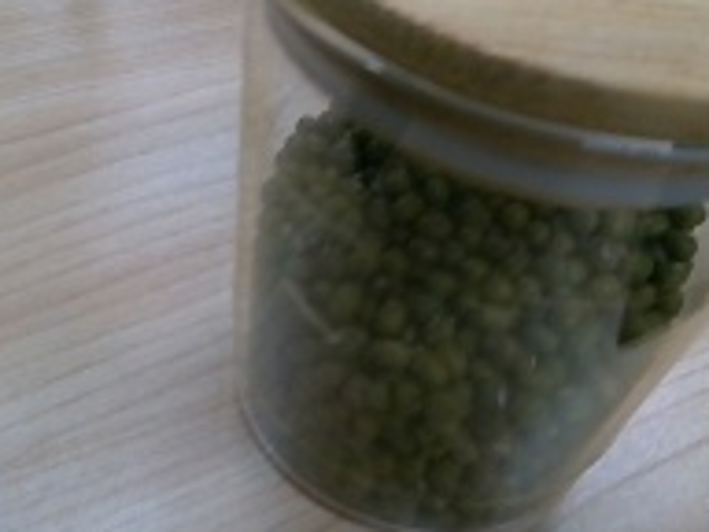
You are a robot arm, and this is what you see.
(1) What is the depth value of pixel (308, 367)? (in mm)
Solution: 102
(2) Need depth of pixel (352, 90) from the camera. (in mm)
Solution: 71
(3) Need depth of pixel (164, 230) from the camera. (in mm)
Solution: 158
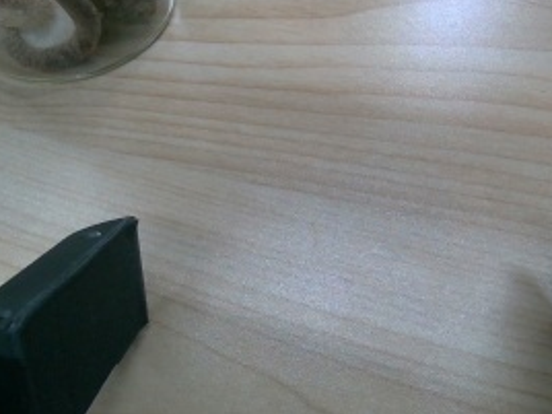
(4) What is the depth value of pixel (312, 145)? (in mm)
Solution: 118
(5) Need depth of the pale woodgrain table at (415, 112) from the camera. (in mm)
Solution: 121
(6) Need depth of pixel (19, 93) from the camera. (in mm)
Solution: 133
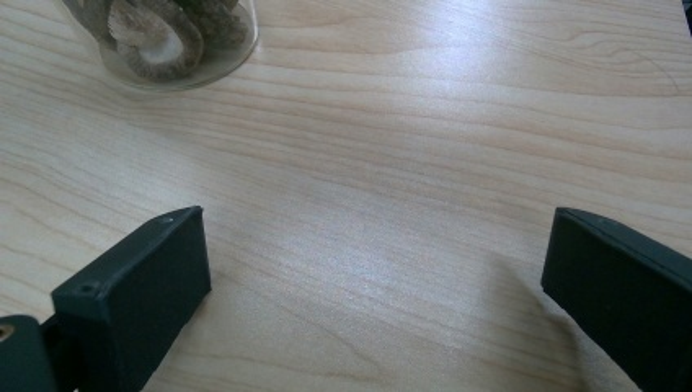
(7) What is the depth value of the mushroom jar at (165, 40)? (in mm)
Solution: 116
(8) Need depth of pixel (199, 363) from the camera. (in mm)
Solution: 87
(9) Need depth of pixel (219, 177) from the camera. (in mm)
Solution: 113
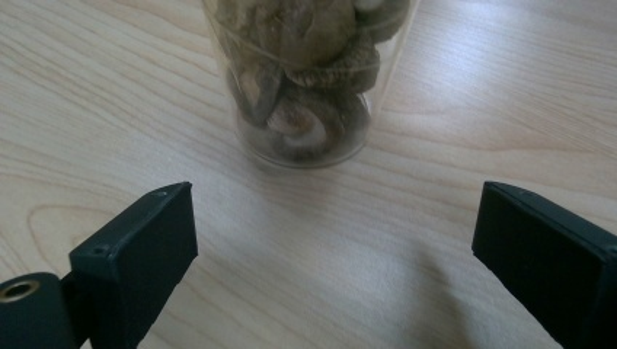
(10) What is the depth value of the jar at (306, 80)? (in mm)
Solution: 93
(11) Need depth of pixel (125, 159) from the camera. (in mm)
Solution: 127
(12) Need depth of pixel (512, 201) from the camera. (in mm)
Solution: 75
